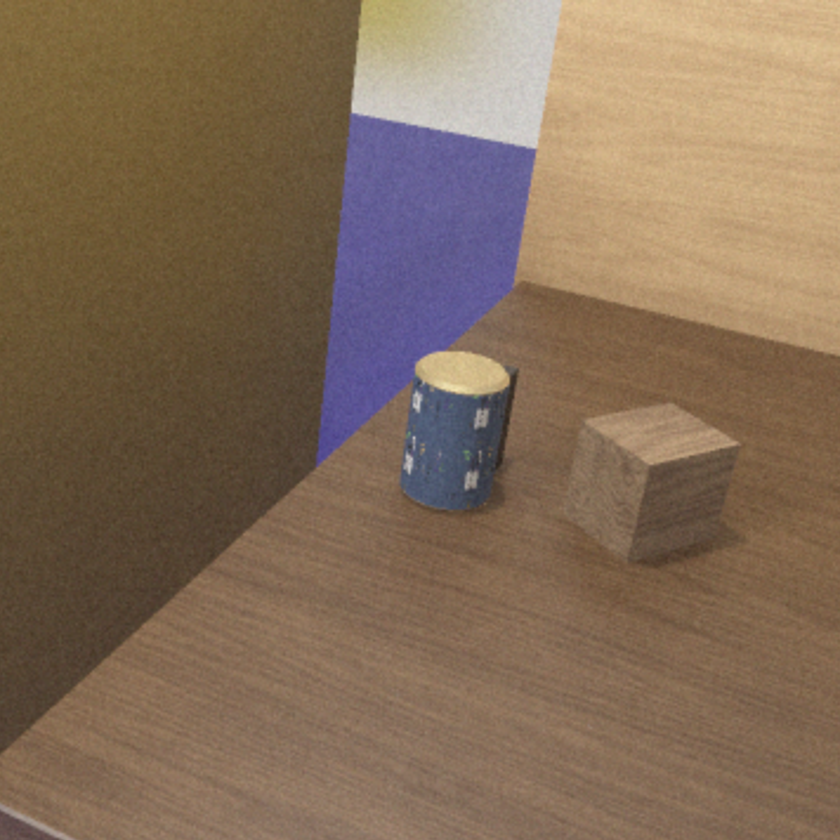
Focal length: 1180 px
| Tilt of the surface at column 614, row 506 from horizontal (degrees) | 90° |
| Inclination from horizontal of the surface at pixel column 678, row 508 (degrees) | 90° |
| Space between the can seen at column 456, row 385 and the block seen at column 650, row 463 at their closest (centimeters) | 5.9 centimetres |
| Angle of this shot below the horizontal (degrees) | 26° |
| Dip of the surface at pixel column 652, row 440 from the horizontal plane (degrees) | 0° |
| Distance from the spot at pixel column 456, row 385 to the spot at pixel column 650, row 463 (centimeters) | 15.1 centimetres |
